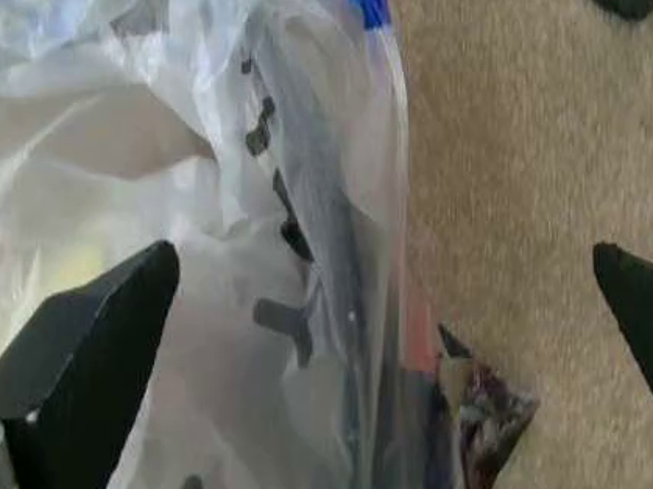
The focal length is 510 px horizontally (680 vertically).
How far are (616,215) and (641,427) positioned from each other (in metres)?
0.102

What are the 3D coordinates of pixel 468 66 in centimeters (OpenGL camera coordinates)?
(11.0, 10.4, -39.2)

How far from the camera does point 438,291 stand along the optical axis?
1.218ft

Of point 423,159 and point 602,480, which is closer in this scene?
point 602,480

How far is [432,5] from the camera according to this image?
0.409m

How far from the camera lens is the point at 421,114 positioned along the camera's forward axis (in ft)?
1.315

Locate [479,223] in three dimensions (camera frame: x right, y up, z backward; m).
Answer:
(0.112, 0.011, -0.371)

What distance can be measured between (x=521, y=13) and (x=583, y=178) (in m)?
0.108

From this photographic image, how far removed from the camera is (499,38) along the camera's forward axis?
38.6 centimetres

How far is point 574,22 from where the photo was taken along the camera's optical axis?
36.7 centimetres

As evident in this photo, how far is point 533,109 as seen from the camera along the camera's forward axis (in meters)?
0.369

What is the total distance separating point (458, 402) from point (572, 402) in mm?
72

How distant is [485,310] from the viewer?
35.5cm

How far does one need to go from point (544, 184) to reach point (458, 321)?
0.095 meters

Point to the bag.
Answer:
(150, 136)

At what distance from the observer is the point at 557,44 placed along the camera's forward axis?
370 millimetres

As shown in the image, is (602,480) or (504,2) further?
(504,2)
